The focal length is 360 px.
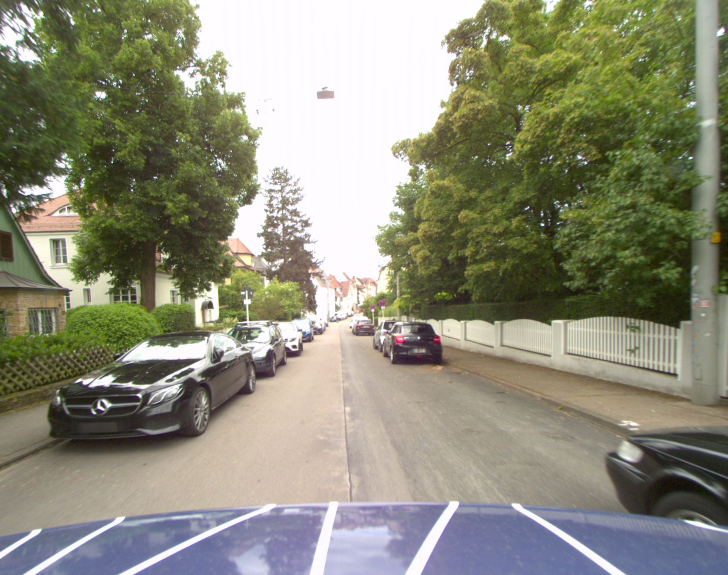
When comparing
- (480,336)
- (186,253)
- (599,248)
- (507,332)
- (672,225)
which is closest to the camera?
(672,225)

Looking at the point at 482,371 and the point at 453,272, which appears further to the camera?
the point at 453,272

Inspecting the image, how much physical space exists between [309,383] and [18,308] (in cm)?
1010

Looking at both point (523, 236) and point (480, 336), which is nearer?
point (523, 236)

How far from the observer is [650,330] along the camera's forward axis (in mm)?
7052

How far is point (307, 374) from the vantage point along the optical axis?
1068 cm

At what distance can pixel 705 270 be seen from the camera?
5603 millimetres

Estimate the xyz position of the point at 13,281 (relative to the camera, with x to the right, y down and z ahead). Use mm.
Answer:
(-12291, -233, 11499)

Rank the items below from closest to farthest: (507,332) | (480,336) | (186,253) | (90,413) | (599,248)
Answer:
(90,413) < (599,248) < (507,332) < (480,336) < (186,253)

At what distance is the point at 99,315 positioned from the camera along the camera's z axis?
10.1 m

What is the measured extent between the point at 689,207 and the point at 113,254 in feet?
72.2

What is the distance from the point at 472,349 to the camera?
609 inches

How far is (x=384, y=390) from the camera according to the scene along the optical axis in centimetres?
822

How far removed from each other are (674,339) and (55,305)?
17645 millimetres

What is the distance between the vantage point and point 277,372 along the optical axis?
37.1 feet

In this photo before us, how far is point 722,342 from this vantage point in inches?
224

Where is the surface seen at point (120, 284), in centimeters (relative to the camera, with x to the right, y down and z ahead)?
(-1300, -13, 1795)

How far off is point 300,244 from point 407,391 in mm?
47482

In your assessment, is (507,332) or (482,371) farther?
(507,332)

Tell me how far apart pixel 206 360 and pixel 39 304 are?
9.67 meters

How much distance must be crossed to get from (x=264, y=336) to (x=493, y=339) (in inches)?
332

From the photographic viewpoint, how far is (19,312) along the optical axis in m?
10.7

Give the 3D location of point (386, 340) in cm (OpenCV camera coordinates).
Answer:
(84, 223, 1458)
